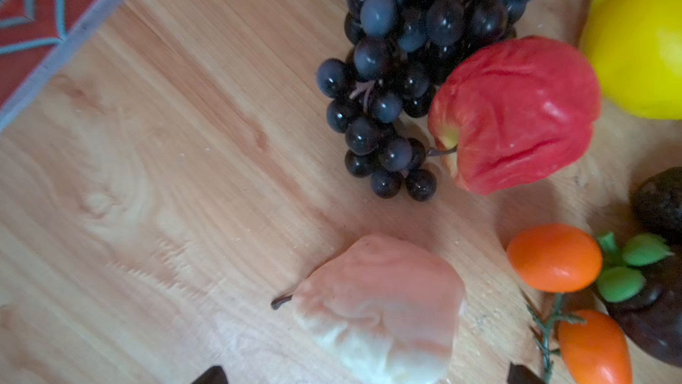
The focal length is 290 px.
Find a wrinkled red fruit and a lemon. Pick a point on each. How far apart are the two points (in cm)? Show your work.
Wrinkled red fruit: at (516, 105), depth ≈ 12.2 cm
Lemon: at (672, 36), depth ≈ 13.9 cm
Difference in the image plane ≈ 9.3 cm
Depth difference = 13.9 − 12.2 = 1.7 cm
Straight-line distance = √(difference in the image plane² + depth difference²) = √(9.3² + 1.7²) = 9.5 cm
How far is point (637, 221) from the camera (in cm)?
19.0
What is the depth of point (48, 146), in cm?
16.8
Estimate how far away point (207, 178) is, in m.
0.174
